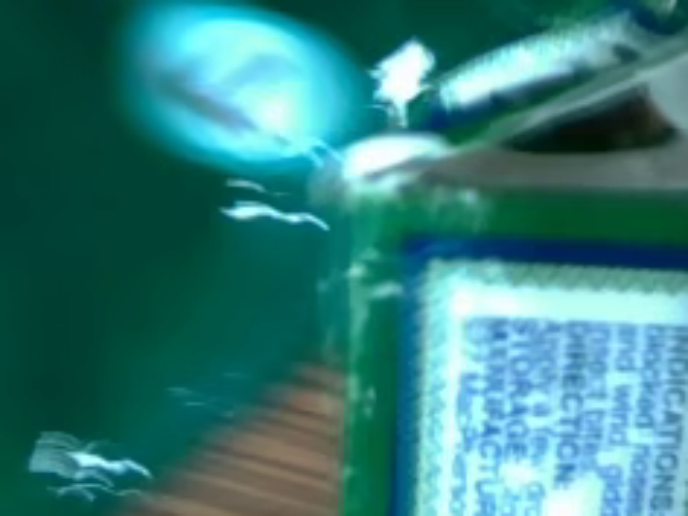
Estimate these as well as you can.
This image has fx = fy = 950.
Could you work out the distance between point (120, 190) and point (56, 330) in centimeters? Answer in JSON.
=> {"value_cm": 1.7}
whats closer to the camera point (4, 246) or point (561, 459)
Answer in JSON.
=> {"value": "point (561, 459)"}
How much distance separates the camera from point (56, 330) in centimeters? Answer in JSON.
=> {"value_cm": 9.9}
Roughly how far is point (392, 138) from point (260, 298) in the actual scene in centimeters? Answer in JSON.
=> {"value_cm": 2.1}
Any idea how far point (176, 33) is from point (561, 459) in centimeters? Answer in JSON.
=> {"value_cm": 4.9}
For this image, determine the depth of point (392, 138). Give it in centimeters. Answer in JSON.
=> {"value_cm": 8.6}
